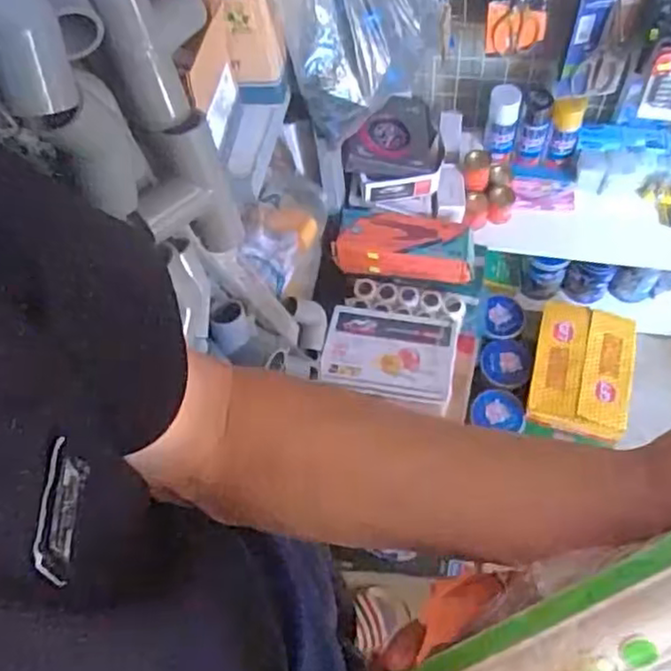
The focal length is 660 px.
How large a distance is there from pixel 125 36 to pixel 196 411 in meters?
0.22

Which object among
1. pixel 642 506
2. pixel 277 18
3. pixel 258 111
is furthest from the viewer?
pixel 258 111

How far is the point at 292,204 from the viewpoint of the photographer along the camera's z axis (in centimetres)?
125.7

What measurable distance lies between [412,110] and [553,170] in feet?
1.15

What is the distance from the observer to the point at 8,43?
29.8cm

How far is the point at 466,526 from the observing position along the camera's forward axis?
341 mm

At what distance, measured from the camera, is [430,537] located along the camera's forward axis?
35.1 cm

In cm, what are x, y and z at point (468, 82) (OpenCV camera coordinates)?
(29.1, -55.3, 136.1)

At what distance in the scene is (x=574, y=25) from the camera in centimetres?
110.3

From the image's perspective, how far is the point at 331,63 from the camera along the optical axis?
0.85 metres

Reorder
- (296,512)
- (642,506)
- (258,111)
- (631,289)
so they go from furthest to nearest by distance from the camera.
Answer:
(631,289) > (258,111) > (296,512) > (642,506)

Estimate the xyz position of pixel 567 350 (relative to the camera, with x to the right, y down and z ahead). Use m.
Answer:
(0.517, 0.032, 1.432)

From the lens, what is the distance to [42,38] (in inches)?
11.91

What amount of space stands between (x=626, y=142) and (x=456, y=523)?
1246 millimetres

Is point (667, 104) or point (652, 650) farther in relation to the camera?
point (667, 104)

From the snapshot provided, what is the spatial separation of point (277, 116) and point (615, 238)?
0.86m

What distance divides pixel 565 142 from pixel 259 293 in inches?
32.90

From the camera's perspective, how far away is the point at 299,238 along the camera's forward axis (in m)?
1.20

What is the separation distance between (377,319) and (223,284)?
41.6cm

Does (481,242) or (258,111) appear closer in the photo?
(258,111)

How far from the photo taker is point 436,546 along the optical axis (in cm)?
35.1

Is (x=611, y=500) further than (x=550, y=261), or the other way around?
(x=550, y=261)

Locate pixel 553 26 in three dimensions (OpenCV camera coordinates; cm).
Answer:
(41.3, -58.7, 115.2)
